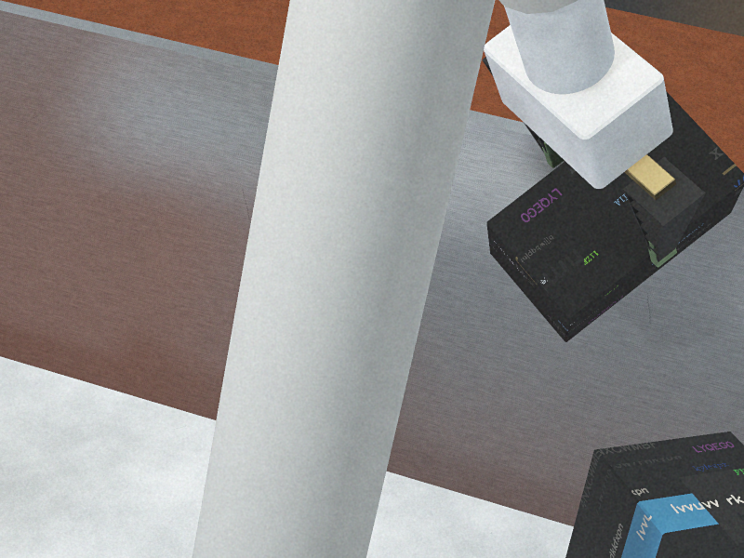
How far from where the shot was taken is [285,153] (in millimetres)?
340

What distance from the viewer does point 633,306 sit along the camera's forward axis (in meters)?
0.897

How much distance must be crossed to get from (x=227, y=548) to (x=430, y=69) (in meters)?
0.155

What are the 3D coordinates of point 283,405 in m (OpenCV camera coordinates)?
(-0.025, 0.036, 0.356)

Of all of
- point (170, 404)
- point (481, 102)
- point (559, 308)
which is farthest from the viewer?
point (481, 102)

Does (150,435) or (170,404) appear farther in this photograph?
(170,404)

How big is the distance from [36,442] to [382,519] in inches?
8.48

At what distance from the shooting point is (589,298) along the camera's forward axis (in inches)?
29.38

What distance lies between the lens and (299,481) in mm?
363

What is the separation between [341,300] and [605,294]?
17.32 inches

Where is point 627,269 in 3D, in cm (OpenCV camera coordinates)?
(15.1, -0.6, 74.8)

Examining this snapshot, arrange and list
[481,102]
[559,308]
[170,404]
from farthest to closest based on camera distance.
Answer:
[481,102] → [170,404] → [559,308]

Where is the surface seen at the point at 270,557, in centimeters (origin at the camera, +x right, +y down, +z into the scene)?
(-3.0, 8.2, 37.3)

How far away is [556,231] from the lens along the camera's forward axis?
76.0cm

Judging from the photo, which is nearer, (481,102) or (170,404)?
(170,404)

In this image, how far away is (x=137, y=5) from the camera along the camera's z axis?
412.7 cm

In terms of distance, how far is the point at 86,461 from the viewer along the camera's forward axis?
757 millimetres

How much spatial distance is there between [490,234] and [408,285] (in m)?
0.434

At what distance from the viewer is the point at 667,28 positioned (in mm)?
4667

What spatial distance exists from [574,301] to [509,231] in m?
0.058

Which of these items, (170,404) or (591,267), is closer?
(591,267)

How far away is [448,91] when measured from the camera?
33.2 cm

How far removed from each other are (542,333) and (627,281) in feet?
0.544
